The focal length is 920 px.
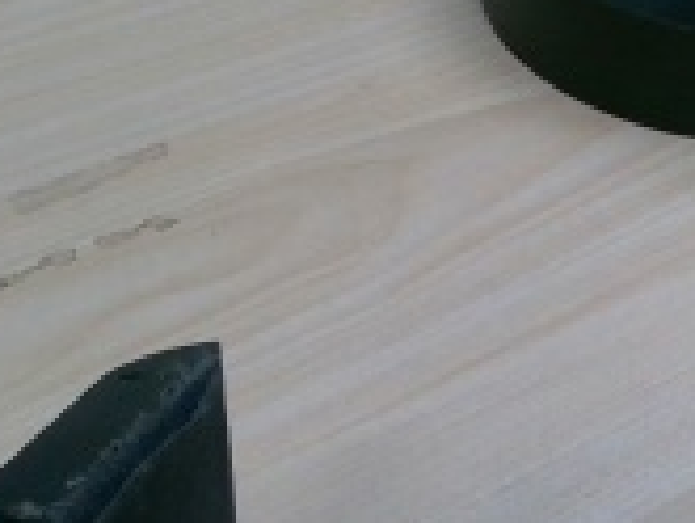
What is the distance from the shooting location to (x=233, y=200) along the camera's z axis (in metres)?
0.240

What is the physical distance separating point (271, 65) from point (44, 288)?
0.303 ft

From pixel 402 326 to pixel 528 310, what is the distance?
29mm

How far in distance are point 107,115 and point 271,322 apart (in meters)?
0.090

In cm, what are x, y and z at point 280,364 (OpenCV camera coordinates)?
(-1.4, 2.3, 20.5)

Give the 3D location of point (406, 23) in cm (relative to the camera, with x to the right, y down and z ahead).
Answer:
(1.9, -7.1, 28.1)

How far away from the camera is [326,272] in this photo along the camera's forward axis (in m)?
0.220

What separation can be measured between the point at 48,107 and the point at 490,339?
5.76 inches

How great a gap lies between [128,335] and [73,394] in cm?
1.8

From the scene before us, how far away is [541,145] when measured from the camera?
0.240 meters

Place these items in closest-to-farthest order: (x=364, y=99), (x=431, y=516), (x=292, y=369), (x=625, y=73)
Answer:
(x=431, y=516)
(x=292, y=369)
(x=625, y=73)
(x=364, y=99)

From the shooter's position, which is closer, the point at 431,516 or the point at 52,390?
the point at 431,516

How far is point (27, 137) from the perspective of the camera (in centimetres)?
26.6

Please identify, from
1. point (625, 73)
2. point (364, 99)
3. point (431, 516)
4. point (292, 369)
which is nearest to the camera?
point (431, 516)

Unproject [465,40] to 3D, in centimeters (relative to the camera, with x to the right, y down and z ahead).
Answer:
(3.5, -6.5, 27.3)

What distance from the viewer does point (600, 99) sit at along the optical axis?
243mm

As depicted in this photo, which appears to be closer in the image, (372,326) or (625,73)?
(372,326)

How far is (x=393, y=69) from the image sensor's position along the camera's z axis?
26.7 cm

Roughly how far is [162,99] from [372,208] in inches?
2.95

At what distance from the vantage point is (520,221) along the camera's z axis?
22.3 centimetres

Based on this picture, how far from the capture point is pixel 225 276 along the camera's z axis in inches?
8.81

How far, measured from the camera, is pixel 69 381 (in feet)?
0.687

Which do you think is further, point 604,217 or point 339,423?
point 604,217
